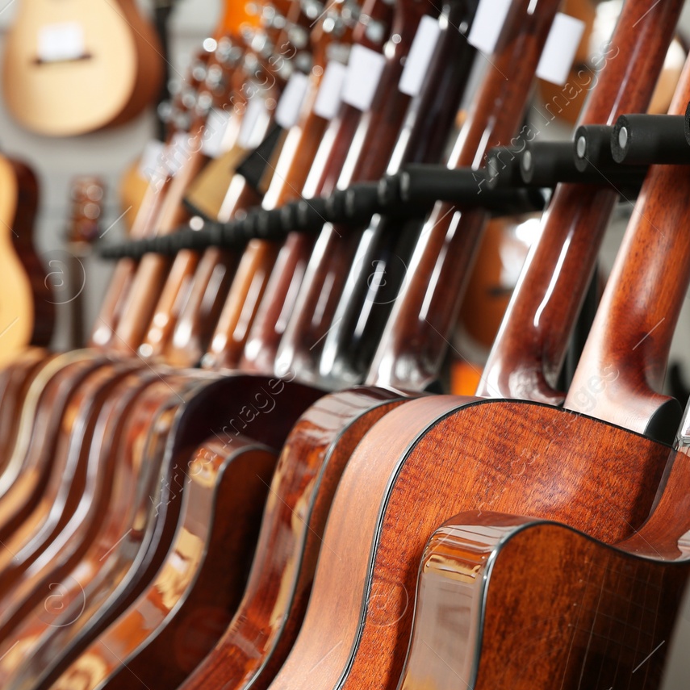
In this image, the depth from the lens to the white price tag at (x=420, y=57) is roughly 181.0 centimetres.
